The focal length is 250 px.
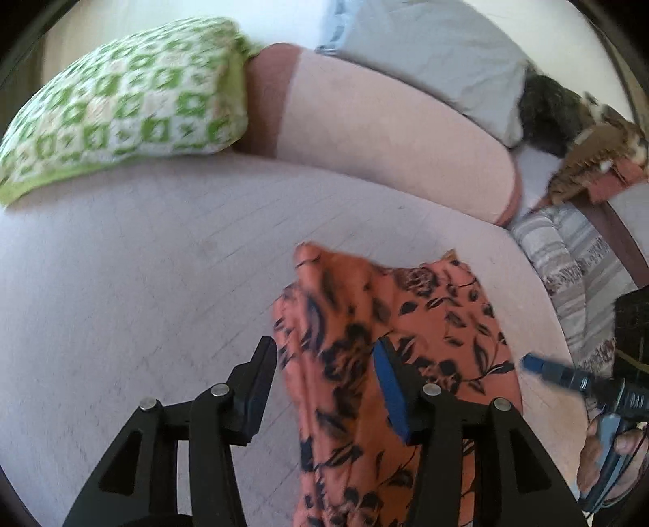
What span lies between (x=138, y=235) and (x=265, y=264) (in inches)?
8.17

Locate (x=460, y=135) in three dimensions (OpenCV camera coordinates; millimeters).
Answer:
(419, -449, 600)

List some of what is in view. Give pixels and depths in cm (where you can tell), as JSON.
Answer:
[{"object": "green checked pillow", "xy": [121, 106]}, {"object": "striped cloth", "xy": [575, 259]}, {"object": "pinkish bolster", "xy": [389, 137], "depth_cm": 56.9}, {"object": "orange floral garment", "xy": [410, 348]}, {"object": "bed", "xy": [134, 283], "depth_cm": 25.5}]

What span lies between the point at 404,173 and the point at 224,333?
2.028 ft

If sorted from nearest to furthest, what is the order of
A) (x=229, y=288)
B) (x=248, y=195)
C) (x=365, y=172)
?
(x=229, y=288) → (x=248, y=195) → (x=365, y=172)

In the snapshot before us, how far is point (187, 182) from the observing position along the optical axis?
39.4cm

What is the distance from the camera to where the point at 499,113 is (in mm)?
572

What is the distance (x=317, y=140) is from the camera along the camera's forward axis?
54.4 centimetres

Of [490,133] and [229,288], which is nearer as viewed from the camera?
[229,288]

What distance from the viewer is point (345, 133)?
0.543 m

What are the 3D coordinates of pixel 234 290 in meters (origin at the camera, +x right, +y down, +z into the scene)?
(-0.114, 0.014, 0.304)

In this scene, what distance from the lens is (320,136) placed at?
0.538 metres

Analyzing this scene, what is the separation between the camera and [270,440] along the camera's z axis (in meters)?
0.204

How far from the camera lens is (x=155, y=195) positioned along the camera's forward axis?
0.351m

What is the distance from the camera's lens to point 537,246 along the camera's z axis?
657 millimetres

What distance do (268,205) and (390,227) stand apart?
0.835 feet

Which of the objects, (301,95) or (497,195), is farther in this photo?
(497,195)

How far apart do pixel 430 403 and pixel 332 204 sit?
1.524ft
